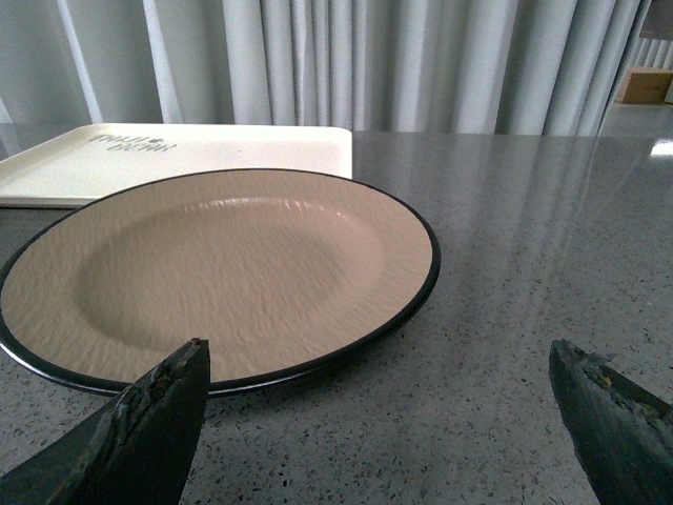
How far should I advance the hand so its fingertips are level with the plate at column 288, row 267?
About 14.7 centimeters

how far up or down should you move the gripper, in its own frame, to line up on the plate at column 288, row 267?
Down by 6.7 centimeters

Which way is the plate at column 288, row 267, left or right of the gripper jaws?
Left

